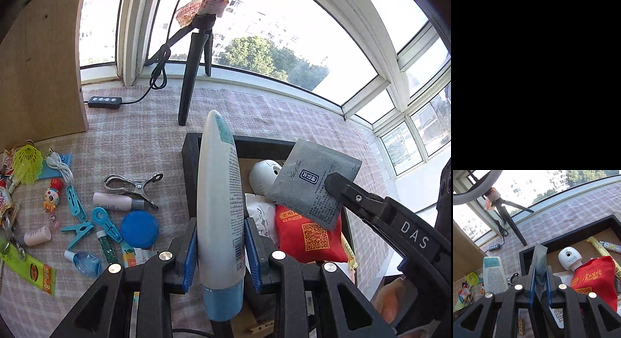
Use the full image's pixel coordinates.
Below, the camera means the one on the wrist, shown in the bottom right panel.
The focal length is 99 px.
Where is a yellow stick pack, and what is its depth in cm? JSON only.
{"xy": [618, 272], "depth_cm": 15.3}
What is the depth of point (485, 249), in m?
0.437
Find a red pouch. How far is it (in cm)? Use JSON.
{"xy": [593, 279], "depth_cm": 13.5}
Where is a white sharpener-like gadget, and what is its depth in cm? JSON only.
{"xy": [570, 259], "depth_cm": 21.7}
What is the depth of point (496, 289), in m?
0.147
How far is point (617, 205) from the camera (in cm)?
29.6
